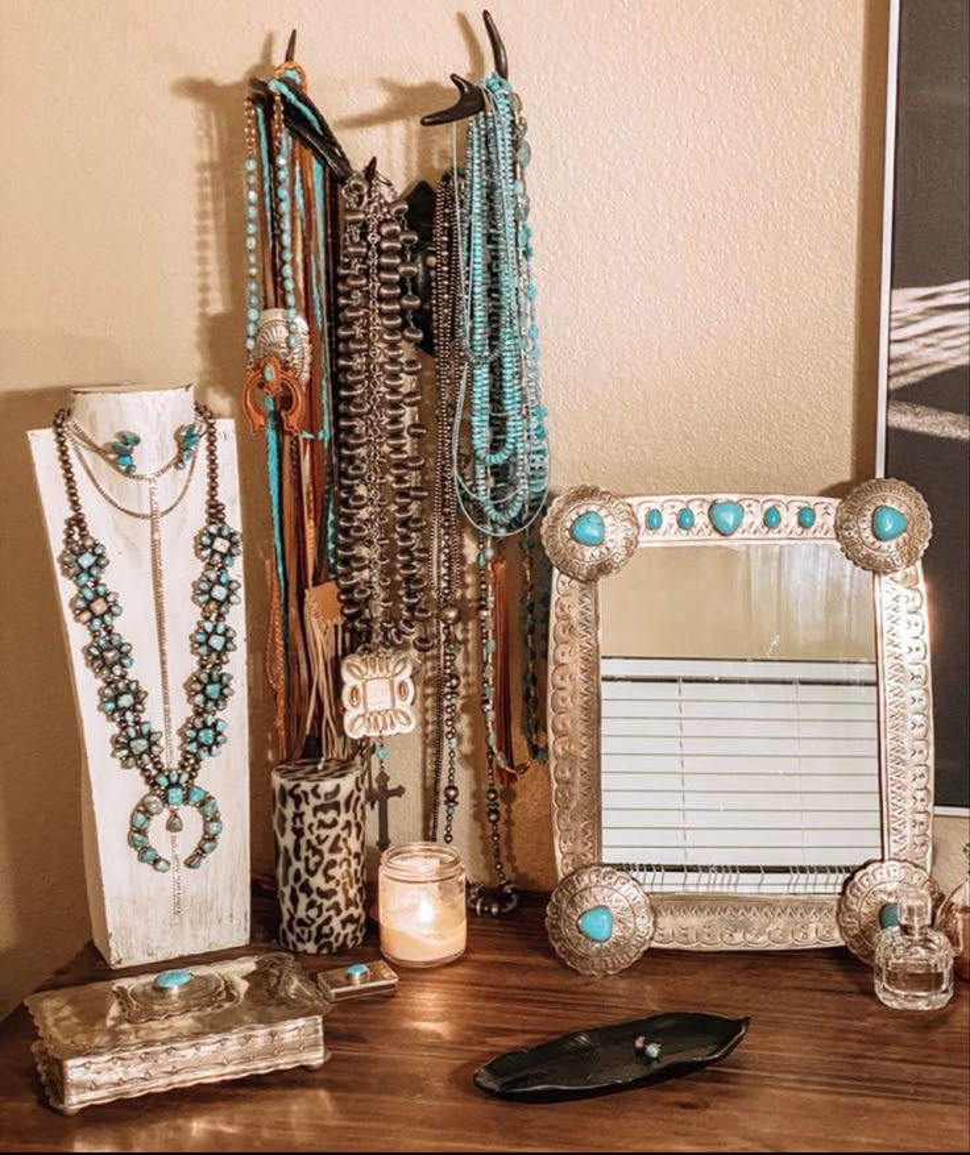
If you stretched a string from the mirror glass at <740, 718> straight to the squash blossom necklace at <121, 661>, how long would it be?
around 43 cm

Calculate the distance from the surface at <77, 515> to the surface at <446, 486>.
around 27 cm

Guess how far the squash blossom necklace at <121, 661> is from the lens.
around 149 cm

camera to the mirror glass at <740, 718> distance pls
around 153 cm

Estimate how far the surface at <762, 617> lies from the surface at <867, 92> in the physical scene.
around 38 cm

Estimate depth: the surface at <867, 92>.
around 152 cm

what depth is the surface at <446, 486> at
around 158 cm

